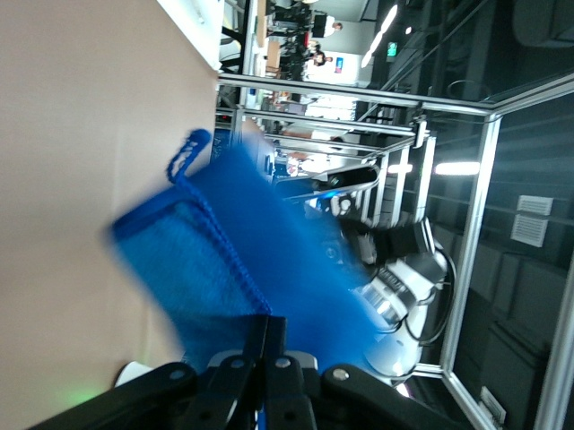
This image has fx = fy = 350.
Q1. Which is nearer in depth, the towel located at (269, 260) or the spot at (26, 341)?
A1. Should be the towel located at (269, 260).

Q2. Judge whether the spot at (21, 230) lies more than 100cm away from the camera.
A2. No

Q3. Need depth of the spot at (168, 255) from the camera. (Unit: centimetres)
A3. About 17.2cm from the camera.

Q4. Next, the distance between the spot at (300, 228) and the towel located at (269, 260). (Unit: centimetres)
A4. Somewhere around 2.6cm.

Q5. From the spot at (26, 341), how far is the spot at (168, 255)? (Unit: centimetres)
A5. The distance is about 55.7cm.

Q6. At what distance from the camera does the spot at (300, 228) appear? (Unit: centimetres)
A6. The depth is 19.7cm.

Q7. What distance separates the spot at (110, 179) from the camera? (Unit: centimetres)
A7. I'd estimate 74.1cm.

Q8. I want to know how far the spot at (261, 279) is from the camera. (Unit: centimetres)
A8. The depth is 18.2cm.

